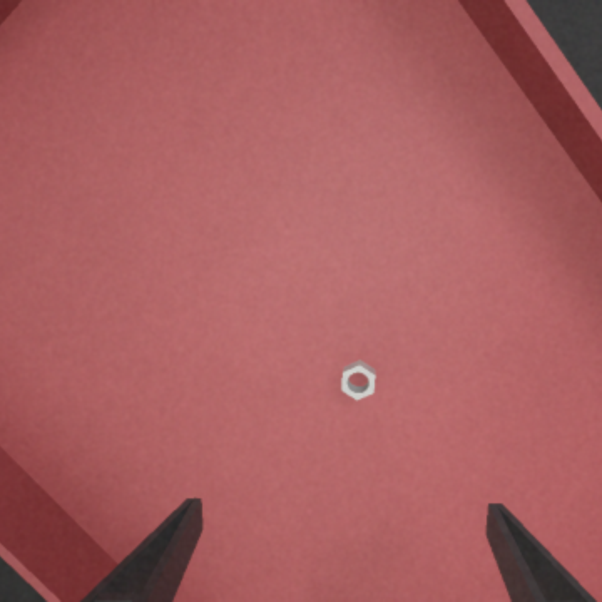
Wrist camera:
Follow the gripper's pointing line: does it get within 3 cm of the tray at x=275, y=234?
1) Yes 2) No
2) No
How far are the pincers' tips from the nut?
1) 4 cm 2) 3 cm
1) 4 cm
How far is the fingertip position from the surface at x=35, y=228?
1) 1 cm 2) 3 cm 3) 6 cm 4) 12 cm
4) 12 cm
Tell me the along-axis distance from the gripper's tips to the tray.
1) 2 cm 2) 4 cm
2) 4 cm
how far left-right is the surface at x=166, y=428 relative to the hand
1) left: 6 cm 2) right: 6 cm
1) left: 6 cm
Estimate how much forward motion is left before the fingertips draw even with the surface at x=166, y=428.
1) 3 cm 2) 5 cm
2) 5 cm
